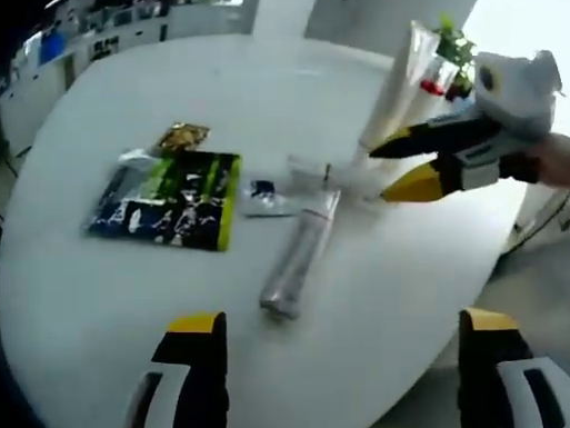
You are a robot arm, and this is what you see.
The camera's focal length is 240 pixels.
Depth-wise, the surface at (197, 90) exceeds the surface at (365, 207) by thirteen centimetres.
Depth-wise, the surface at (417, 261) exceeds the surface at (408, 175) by three centimetres.
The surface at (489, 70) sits ten centimetres from the camera.
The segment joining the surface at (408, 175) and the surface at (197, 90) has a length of thirty-eight centimetres.
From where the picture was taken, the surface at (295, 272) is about fifteen centimetres away.
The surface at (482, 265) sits twenty centimetres from the camera.
